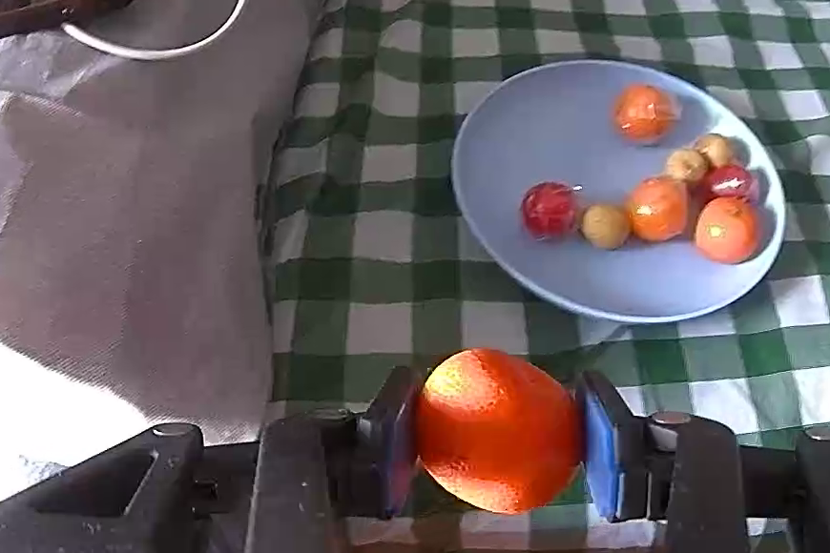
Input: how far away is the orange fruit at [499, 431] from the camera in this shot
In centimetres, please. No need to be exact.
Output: ~12 cm
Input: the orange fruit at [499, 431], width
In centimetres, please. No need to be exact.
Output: ~3 cm
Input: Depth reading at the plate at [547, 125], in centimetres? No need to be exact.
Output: ~43 cm
